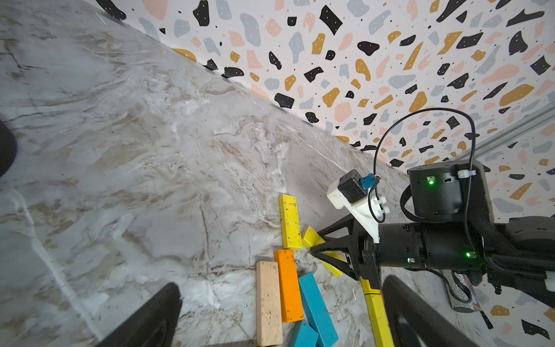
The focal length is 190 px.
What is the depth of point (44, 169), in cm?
21.4
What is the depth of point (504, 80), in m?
0.50
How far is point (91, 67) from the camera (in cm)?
30.2
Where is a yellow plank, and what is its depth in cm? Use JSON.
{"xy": [288, 201], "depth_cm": 34.9}
